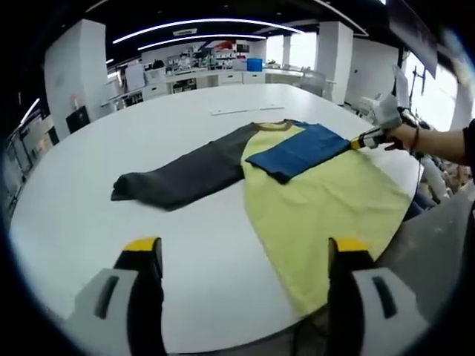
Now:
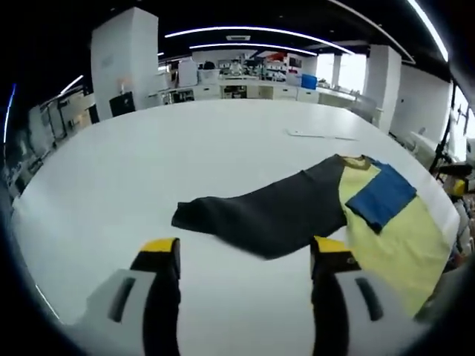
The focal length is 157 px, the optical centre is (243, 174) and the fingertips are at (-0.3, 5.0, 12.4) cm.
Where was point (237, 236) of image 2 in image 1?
[150, 198]
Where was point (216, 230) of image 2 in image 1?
[136, 196]
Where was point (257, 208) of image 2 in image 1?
[167, 175]
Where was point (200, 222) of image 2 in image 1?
[126, 192]
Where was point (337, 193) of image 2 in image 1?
[241, 153]
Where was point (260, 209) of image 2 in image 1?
[169, 175]
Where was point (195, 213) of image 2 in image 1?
[123, 187]
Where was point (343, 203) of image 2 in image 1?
[243, 160]
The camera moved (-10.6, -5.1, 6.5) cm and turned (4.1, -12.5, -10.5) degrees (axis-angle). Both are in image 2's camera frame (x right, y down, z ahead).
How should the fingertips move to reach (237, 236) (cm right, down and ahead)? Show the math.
Match in image 1: (150, 198)
Lens distortion: too large to triangulate
Estimated depth ≈ 19.3 cm
Right of the camera ≈ -0.8 cm
Down from the camera ≈ 8.1 cm
From the fingertips = (right, down, depth) - fingertips = (-0.8, 8.1, 19.3) - (-0.3, 5.0, 12.4) = (-0.5, 3.1, 6.9) cm
Between the fingers? no
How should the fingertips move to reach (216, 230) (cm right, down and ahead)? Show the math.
Match in image 1: (136, 196)
Lens distortion: too large to triangulate
Estimated depth ≈ 20.0 cm
Right of the camera ≈ -3.7 cm
Down from the camera ≈ 7.6 cm
From the fingertips = (right, down, depth) - fingertips = (-3.7, 7.6, 20.0) - (-0.3, 5.0, 12.4) = (-3.4, 2.6, 7.6) cm
Between the fingers? no
